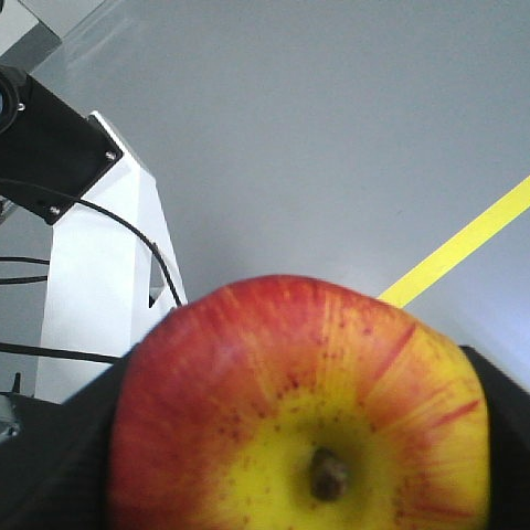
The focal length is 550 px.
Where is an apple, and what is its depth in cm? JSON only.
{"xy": [289, 402], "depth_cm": 8.6}
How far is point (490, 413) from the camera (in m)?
0.091
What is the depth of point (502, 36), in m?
1.417
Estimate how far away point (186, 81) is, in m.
1.975
